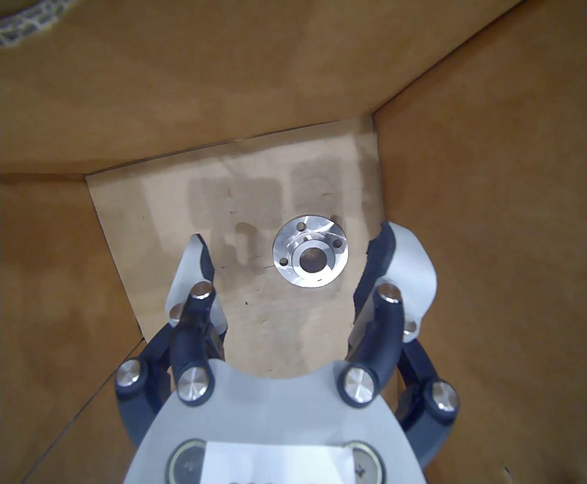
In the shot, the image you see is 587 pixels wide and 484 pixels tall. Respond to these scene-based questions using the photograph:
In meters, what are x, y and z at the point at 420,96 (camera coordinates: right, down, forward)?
(0.062, -0.063, 0.094)

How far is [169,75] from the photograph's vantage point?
0.199ft

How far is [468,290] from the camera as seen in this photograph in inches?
3.54

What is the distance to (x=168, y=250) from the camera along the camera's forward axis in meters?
0.170

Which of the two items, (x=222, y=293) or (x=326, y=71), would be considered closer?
(x=326, y=71)

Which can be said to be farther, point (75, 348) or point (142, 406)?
point (75, 348)

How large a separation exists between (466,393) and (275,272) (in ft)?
0.435

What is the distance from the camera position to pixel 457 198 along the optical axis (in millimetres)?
87

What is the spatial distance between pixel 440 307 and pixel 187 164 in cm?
18.2

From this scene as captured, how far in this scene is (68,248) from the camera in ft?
0.457

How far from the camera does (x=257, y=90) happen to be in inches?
3.21

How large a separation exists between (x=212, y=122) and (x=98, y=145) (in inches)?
2.26

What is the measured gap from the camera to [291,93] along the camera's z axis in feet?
0.294

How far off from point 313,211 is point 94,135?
0.127 meters

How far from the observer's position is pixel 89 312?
146 millimetres

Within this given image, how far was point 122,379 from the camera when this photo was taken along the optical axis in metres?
0.068

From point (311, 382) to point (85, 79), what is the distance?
101mm

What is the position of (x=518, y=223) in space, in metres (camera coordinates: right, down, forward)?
(0.073, -0.003, 0.062)

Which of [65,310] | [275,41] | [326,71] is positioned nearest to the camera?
[275,41]

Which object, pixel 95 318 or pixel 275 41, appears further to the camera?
pixel 95 318

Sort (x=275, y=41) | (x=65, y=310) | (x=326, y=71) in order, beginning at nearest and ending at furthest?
(x=275, y=41) → (x=326, y=71) → (x=65, y=310)

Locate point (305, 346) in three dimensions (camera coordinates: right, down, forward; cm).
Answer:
(1.8, 9.8, 18.7)

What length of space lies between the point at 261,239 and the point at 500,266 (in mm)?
134
